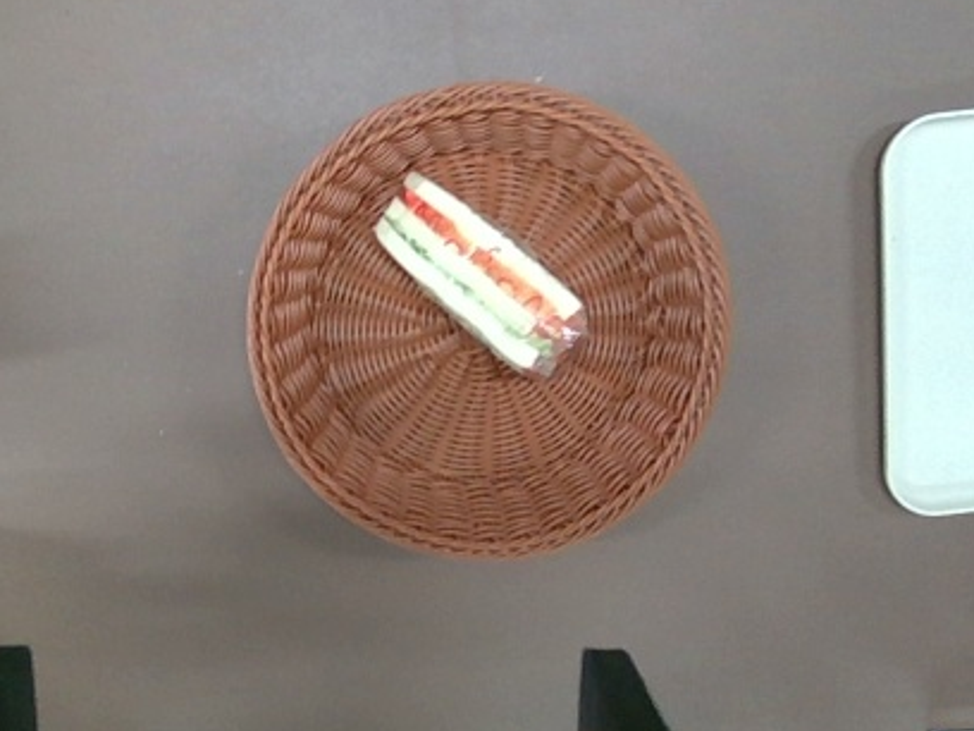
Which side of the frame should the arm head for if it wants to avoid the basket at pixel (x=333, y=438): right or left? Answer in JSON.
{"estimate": "right"}
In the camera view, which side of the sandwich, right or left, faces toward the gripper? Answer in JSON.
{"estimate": "left"}
